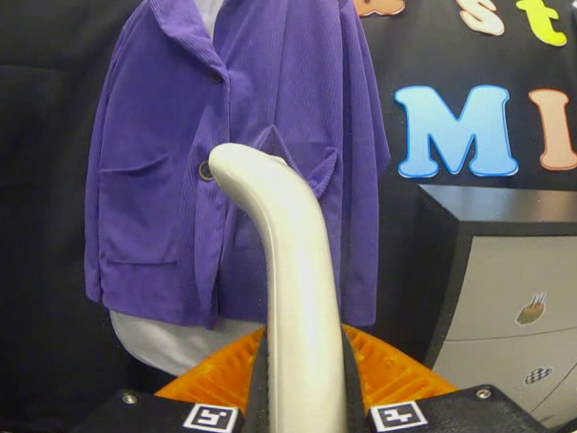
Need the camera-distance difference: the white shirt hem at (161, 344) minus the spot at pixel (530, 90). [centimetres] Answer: -29.0
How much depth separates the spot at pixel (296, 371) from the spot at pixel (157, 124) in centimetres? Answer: 24.7
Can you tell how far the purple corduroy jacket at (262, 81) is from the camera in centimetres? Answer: 30.0
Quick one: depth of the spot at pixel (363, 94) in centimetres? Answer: 31.3
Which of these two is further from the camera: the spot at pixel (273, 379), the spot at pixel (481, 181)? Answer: spot at pixel (481, 181)
